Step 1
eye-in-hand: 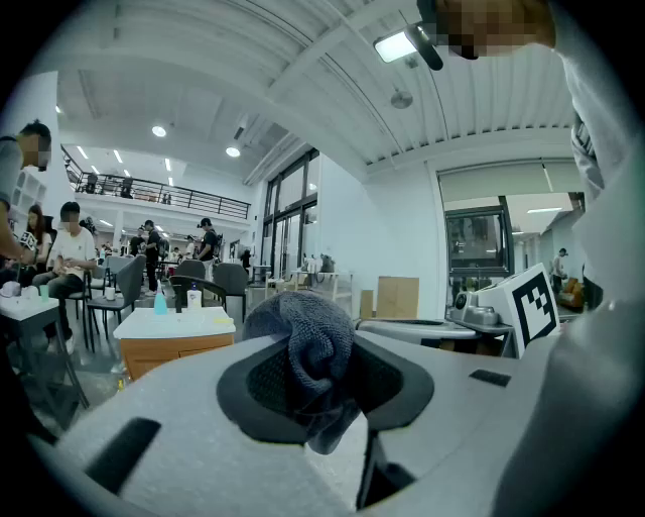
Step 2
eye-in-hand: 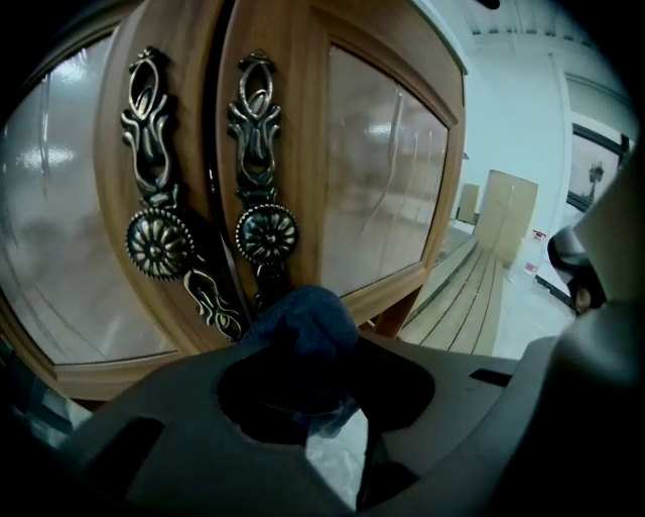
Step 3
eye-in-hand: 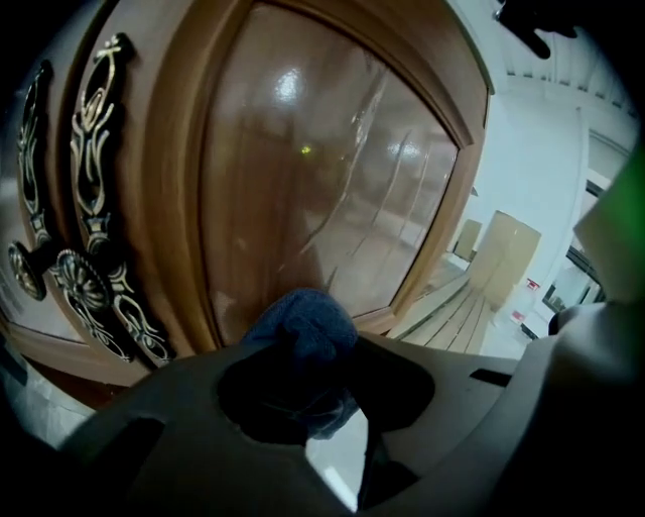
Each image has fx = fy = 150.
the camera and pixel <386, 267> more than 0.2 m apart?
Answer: Nope.
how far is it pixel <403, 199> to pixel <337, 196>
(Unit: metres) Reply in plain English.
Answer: Just about 0.05 m.
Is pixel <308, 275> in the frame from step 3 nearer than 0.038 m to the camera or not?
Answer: Nope.
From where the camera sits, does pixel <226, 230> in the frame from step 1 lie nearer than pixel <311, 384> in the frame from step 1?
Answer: Nope.
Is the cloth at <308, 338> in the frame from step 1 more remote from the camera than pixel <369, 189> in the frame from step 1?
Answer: Nope.
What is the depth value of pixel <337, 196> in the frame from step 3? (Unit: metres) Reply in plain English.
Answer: It's about 0.07 m away.
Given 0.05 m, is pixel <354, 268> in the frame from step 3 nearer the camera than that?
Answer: Nope.
